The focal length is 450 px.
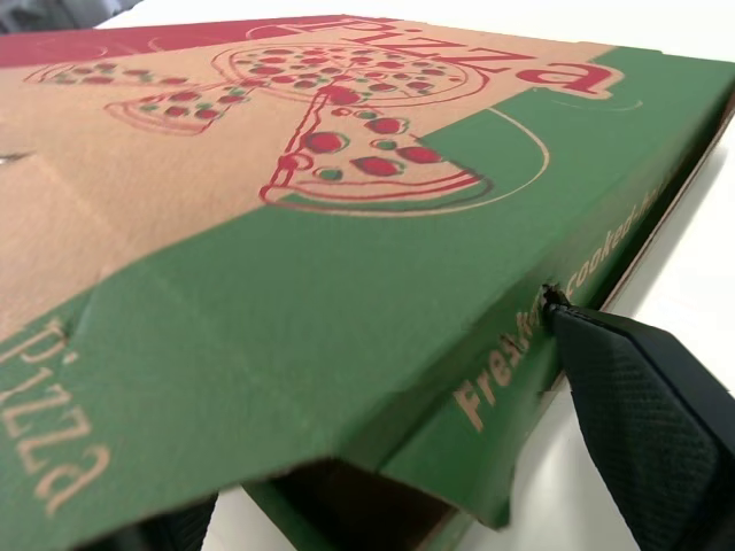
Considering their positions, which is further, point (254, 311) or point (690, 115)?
point (690, 115)

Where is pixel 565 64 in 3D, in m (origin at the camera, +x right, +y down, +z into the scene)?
(0.087, -0.094, 0.195)

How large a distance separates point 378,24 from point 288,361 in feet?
0.860

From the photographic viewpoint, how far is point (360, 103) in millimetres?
141

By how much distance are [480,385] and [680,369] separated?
1.21 inches

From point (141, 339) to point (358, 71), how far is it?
0.144 metres

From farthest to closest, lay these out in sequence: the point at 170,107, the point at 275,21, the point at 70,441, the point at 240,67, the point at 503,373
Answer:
the point at 275,21
the point at 240,67
the point at 170,107
the point at 503,373
the point at 70,441

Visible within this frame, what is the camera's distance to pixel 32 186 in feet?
0.297

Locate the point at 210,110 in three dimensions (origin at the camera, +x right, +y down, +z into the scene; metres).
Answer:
(-0.046, -0.048, 0.129)

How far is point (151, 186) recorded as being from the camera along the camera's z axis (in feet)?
0.299

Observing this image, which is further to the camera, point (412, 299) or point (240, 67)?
point (240, 67)

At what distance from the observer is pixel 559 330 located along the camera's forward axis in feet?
0.293

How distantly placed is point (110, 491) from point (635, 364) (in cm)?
7.8

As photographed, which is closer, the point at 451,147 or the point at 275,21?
the point at 451,147

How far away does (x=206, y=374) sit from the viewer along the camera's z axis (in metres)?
0.062

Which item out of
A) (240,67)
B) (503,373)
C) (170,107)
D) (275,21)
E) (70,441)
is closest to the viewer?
(70,441)

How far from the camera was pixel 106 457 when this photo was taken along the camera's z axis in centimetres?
6.2

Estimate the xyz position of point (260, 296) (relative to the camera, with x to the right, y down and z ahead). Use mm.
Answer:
(-17, 3, 69)

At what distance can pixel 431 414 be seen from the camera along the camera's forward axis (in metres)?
0.069

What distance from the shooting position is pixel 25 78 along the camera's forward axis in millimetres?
152

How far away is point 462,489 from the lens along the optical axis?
0.267 ft

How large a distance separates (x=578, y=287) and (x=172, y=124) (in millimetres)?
113
